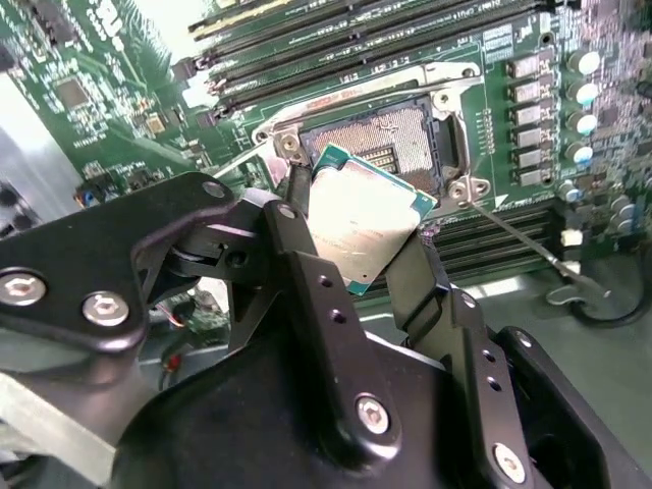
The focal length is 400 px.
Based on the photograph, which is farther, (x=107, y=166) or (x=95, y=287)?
(x=107, y=166)

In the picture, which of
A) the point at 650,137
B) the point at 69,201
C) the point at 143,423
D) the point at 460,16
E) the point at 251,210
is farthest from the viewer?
the point at 69,201

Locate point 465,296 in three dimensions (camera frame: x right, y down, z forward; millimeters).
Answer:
(43, 17, 123)

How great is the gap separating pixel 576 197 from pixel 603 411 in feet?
0.314

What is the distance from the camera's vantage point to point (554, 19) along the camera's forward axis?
6.18 inches

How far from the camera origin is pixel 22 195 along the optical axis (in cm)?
22.4

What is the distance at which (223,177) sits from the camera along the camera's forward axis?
0.657 feet

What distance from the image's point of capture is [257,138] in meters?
0.187

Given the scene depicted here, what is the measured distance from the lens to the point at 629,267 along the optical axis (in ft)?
0.699

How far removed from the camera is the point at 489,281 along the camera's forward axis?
9.27 inches

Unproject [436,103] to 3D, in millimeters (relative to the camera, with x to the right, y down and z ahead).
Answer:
(48, -59, 172)

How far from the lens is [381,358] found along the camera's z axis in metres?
0.085

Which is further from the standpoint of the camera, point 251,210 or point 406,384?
point 251,210

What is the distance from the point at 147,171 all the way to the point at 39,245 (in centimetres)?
14.5

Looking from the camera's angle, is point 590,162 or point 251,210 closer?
point 251,210

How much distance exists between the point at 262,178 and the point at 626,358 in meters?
0.187

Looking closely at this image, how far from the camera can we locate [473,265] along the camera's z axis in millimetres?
225

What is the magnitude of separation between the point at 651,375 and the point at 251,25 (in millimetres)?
220

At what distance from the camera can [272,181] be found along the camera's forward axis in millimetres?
201

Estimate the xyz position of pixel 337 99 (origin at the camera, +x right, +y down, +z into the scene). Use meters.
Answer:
(0.006, -0.062, 0.175)

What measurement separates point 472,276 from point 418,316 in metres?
0.115

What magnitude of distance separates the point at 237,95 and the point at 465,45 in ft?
0.316

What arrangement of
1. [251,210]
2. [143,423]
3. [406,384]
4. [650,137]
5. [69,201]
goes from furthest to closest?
[69,201] > [650,137] > [251,210] > [406,384] > [143,423]
